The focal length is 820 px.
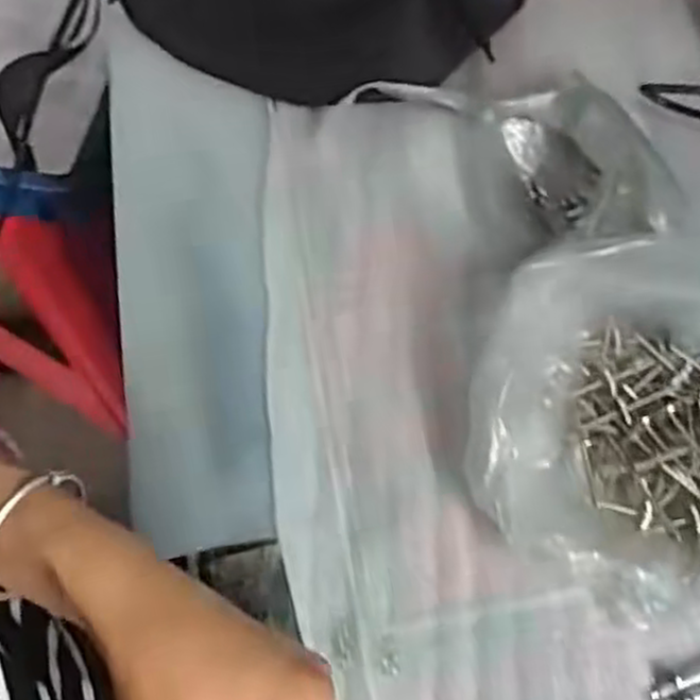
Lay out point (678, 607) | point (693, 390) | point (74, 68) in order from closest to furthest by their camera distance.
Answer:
1. point (678, 607)
2. point (693, 390)
3. point (74, 68)

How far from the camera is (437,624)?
372 millimetres

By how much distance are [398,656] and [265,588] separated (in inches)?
2.68

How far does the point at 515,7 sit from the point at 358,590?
34.5 centimetres

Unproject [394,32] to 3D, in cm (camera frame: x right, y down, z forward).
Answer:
(2.7, -17.6, 47.4)

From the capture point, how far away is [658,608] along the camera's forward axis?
351mm

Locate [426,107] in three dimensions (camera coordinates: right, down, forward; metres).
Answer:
(0.046, -0.140, 0.491)

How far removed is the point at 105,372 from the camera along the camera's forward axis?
761 mm

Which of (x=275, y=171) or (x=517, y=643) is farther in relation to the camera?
(x=275, y=171)

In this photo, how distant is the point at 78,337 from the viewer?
77.1 cm

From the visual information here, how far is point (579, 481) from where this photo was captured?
387mm

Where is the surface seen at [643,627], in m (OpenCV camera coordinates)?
(0.133, 0.125, 0.354)

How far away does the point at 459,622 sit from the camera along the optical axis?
371 millimetres

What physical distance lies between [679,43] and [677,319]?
0.181m

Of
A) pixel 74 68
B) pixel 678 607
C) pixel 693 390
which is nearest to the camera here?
pixel 678 607

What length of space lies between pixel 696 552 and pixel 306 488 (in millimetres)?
188

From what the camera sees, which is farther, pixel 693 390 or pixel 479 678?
pixel 693 390

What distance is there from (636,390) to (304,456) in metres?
0.171

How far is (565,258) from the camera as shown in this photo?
1.255 feet

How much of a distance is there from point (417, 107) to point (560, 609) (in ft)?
0.965

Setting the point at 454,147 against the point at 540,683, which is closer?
the point at 540,683

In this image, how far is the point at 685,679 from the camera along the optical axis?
350 millimetres

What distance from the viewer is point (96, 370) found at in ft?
2.506
